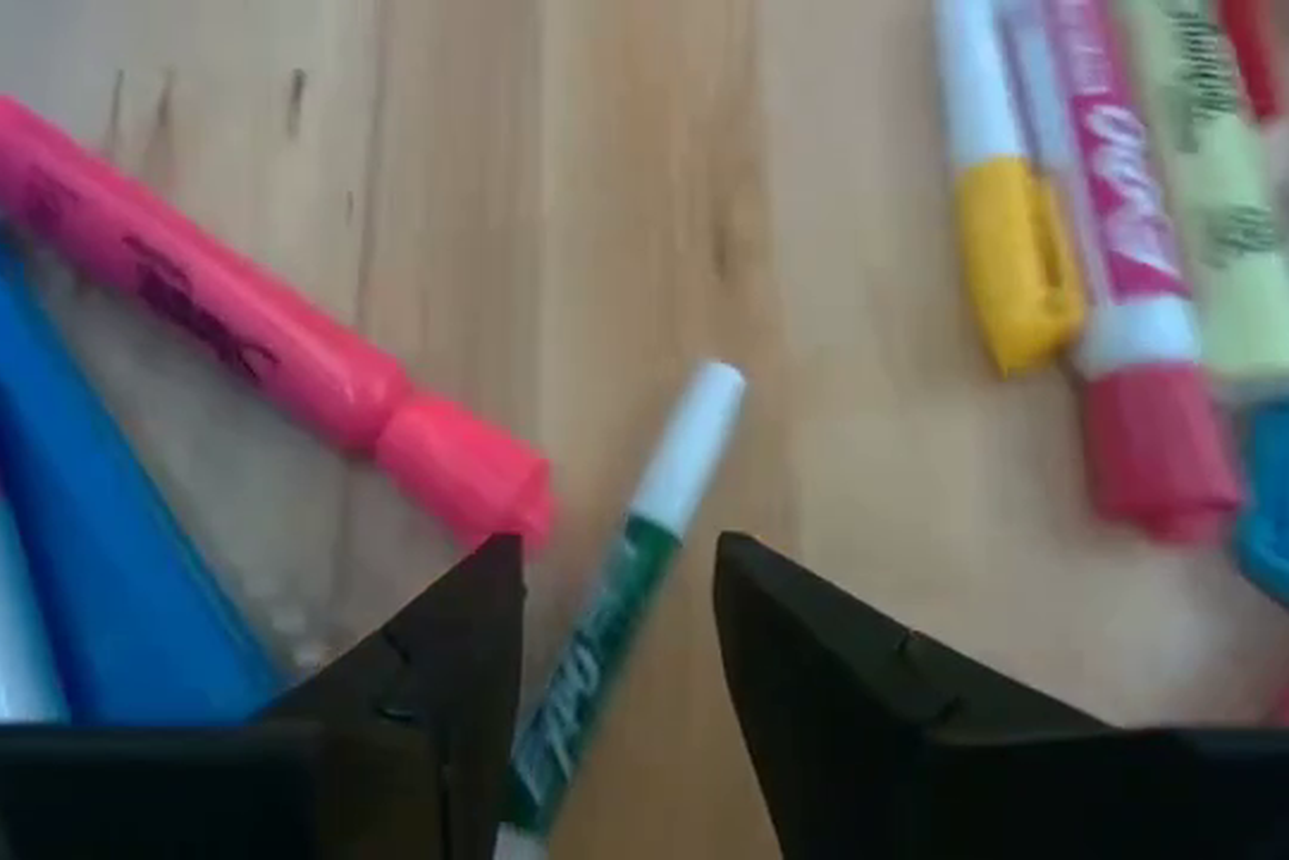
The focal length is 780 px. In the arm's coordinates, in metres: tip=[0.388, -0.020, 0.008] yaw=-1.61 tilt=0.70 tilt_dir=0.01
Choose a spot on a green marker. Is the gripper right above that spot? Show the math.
Green marker: at (679, 474)
Spot straight below the gripper: (623, 584)
Offset right in the image ≈ 0.009 m
Offset up in the image ≈ 0.017 m
Image right, in the arm's axes = (cos(yaw), sin(yaw)) = (cos(-1.61), sin(-1.61)) = (-0.039, -0.999)
Image up, in the arm's axes = (-sin(yaw), cos(yaw)) = (0.999, -0.039)
Move = offset right · image right + offset up · image up = 0.009 · (-0.039, -0.999) + 0.017 · (0.999, -0.039) = (0.017, -0.010) m
Goal = tip + move = (0.388, -0.020) + (0.017, -0.010) = (0.405, -0.030) m
Length of the move = √(0.017² + (-0.010)²) = 0.01972 m
Lined up (within 0.02 m)? 0.01972 < 0.02, so yes
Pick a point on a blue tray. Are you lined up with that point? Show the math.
Blue tray: at (158, 653)
Spot straight below the gripper: (623, 584)
Offset right in the image ≈ -0.073 m
Offset up in the image ≈ -0.010 m
Image right, in the arm's axes = (cos(yaw), sin(yaw)) = (cos(-1.61), sin(-1.61)) = (-0.039, -0.999)
Image up, in the arm's axes = (-sin(yaw), cos(yaw)) = (0.999, -0.039)
Move = offset right · image right + offset up · image up = -0.073 · (-0.039, -0.999) + (-0.010) · (0.999, -0.039) = (-0.007, 0.073) m
Goal = tip + move = (0.388, -0.020) + (-0.007, 0.073) = (0.381, 0.053) m
Length of the move = √((-0.007)² + 0.073²) = 0.073 m
Lined up (within 0.02 m)? 0.073 ≥ 0.02, so no
